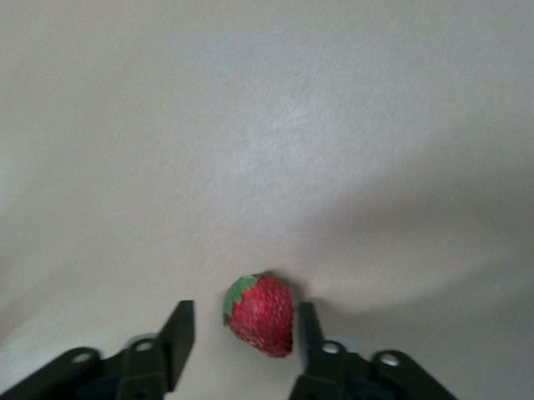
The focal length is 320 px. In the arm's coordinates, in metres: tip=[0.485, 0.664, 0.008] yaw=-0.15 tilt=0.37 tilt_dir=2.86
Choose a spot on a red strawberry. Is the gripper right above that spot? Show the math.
Red strawberry: at (259, 308)
Going straight down, the gripper lands at: (247, 318)
Error right in the image ≈ 0.011 m
Error up in the image ≈ 0.012 m
Image right, in the arm's axes = (cos(yaw), sin(yaw)) = (cos(-0.15), sin(-0.15)) = (0.989, -0.149)
Image up, in the arm's axes = (-sin(yaw), cos(yaw)) = (0.149, 0.989)
Move = error right × image right + error up × image up = 0.011 × (0.989, -0.149) + 0.012 × (0.149, 0.989) = (0.013, 0.010) m
Goal = tip + move = (0.485, 0.664) + (0.013, 0.010) = (0.498, 0.674) m
Distance to move = √(0.013² + 0.010²) = 0.016 m
Lined up (within 0.02 m)? 0.016 < 0.02, so yes
